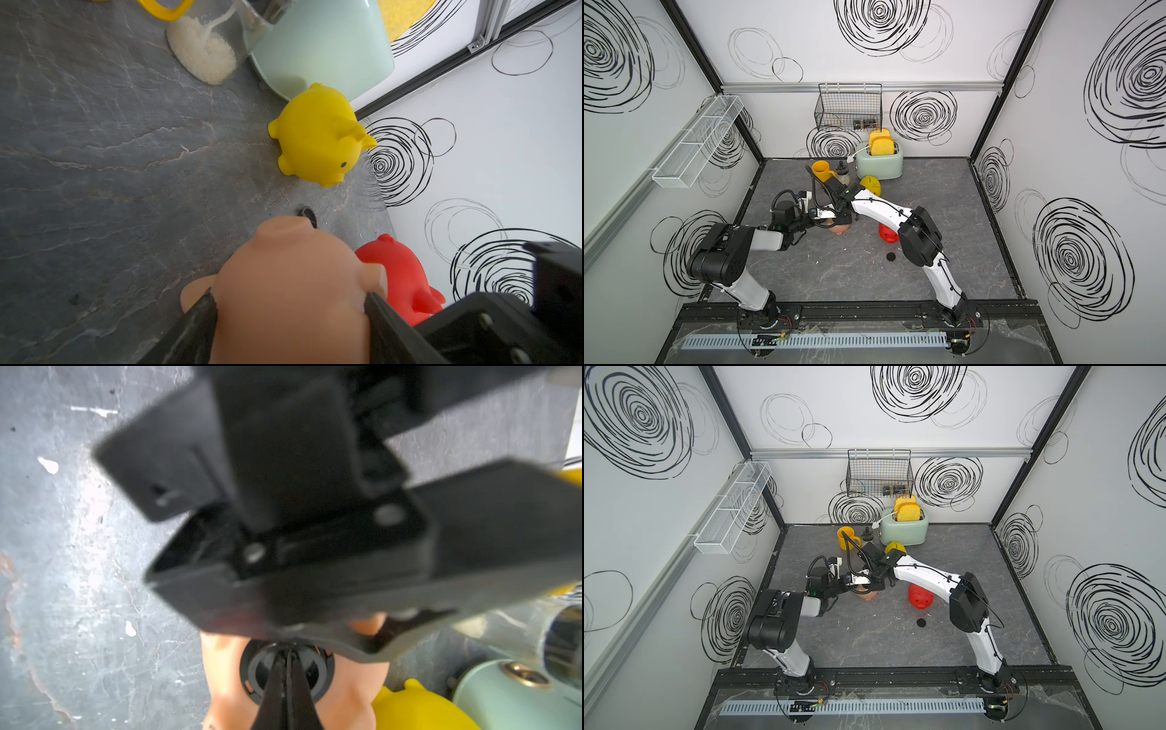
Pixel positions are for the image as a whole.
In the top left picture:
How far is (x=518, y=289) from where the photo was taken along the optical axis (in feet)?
1.825

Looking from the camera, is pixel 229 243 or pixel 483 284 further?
pixel 483 284

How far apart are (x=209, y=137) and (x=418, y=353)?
0.196 metres

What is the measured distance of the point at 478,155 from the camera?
2.024 feet

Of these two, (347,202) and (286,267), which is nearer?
(286,267)

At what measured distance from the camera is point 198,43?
0.181 m

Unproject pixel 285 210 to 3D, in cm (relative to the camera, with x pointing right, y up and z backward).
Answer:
(-0.5, -3.1, -25.0)

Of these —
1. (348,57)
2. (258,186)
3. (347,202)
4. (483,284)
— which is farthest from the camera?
(483,284)

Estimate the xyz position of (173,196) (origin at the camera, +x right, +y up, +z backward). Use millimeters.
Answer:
(-85, -9, -150)

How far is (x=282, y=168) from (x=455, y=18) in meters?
0.635

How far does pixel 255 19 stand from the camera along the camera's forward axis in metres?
0.165

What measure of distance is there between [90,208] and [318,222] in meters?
0.251

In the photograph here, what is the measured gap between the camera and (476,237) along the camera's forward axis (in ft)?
1.999

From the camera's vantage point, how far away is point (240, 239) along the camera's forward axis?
18.3 cm

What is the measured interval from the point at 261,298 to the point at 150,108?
0.156 meters

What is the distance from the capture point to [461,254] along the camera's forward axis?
0.628 m

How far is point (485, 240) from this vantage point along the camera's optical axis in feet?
1.962
